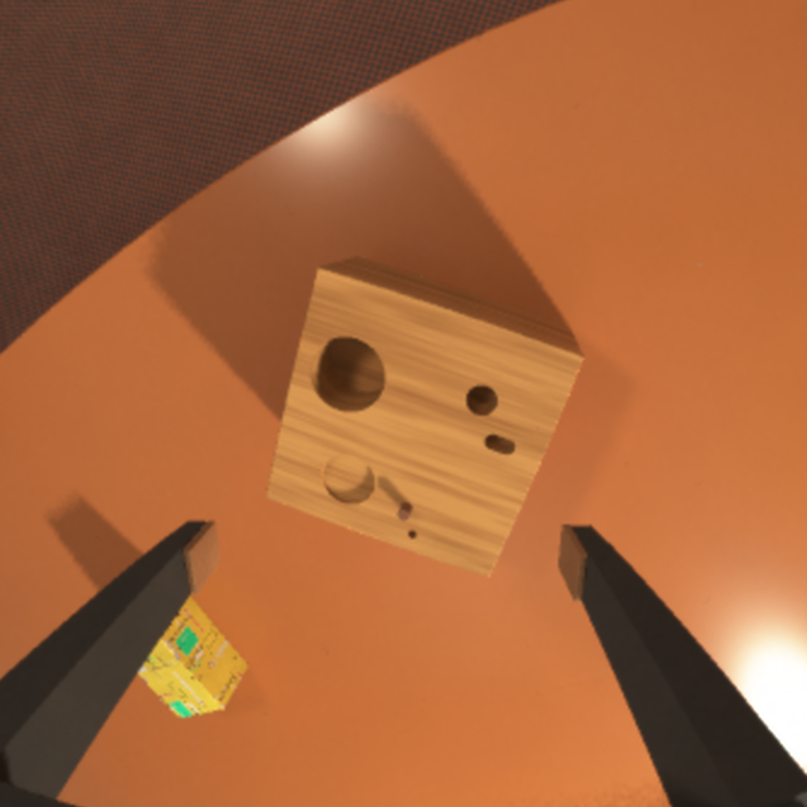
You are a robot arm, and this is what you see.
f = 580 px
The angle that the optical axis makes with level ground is 69 degrees.
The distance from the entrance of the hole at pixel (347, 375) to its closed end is 3.0 cm.
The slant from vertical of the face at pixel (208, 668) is 1 degree.
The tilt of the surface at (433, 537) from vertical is 90 degrees.
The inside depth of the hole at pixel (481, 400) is 1.6 cm.
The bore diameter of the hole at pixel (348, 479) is 2.6 cm.
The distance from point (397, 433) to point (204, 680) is 25.7 cm.
